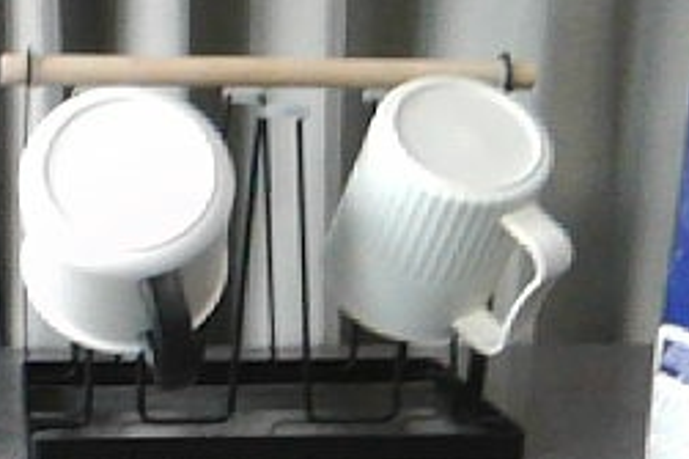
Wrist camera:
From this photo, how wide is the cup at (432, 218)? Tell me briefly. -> Close to 0.098 metres.
